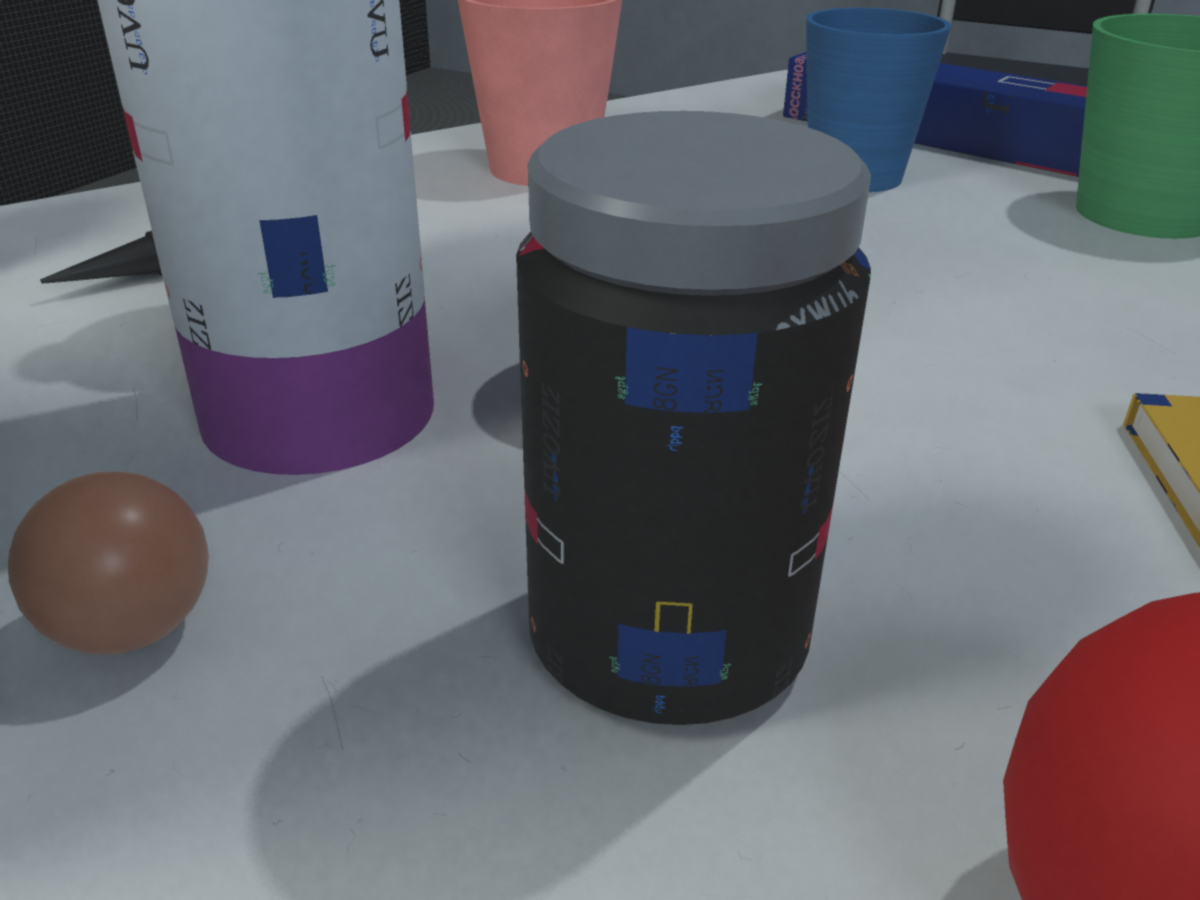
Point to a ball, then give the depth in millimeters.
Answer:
(108, 562), 225 millimeters

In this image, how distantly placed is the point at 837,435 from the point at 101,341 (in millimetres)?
298

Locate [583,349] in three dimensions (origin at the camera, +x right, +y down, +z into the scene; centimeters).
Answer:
(-0.3, -1.8, 18.3)

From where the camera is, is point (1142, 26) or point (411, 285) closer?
point (411, 285)

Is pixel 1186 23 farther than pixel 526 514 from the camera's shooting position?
Yes

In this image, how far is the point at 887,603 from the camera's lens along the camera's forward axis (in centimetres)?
26.8

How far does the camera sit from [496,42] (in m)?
0.49

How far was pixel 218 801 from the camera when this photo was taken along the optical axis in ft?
0.70

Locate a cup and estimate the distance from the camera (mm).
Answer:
[872,82], 499 mm

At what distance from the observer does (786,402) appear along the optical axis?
18.5 centimetres

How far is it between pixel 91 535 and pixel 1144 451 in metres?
0.30

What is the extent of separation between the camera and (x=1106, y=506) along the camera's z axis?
1.001 feet

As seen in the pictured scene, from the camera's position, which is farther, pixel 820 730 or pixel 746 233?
pixel 820 730

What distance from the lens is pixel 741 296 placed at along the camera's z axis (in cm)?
17.6

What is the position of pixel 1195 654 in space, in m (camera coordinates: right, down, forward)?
(0.089, 0.030, 0.154)

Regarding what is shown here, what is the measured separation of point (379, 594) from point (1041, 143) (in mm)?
466

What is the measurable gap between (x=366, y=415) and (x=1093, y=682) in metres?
0.21

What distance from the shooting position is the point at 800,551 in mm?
211

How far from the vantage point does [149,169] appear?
27.4 cm
